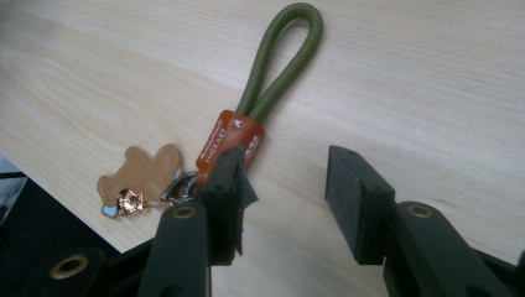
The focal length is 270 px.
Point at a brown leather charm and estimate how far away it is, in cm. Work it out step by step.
Pixel: (135, 187)
Edges: (105, 214), (171, 144)
Apparent span = √((171 - 105)² + (214 - 144)²) = 96 px
Actual span ≈ 5.7 cm
Depth = focal length · actual span / apparent span = 270 · 5.7 / 96 = 16.0 cm
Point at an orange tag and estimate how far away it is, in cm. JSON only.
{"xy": [238, 131], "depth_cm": 12.6}
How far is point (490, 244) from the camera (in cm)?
10.3
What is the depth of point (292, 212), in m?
0.13
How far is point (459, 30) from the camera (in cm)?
12.3
